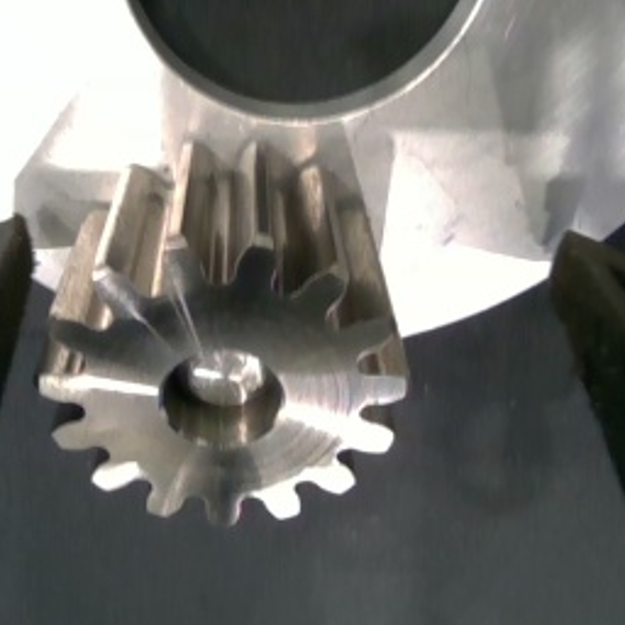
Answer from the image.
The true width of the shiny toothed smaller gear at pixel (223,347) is 4.9 cm.
